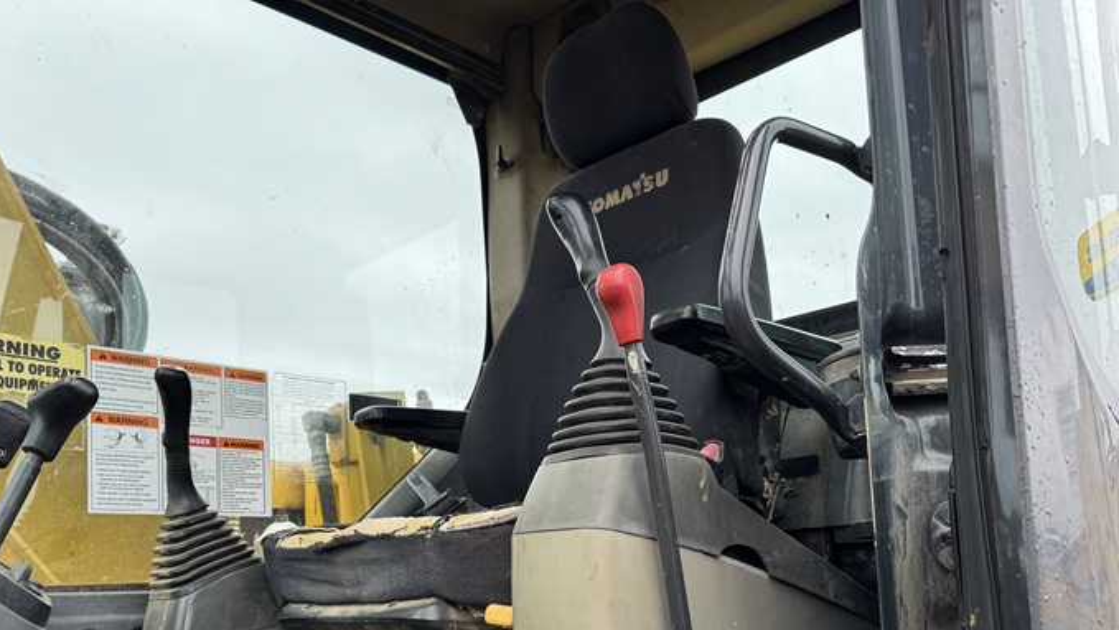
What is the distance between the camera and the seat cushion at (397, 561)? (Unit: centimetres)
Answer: Approximately 162.5cm.
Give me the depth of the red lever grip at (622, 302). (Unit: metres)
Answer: The red lever grip at (622, 302) sits about 1.348m away.
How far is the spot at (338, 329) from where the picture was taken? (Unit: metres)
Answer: The spot at (338, 329) sits about 2.352m away.
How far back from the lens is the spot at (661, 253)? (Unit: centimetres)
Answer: Estimated at 202.0cm.
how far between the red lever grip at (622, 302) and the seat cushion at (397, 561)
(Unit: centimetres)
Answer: About 43.2cm.
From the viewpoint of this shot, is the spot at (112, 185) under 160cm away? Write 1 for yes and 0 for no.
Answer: 0
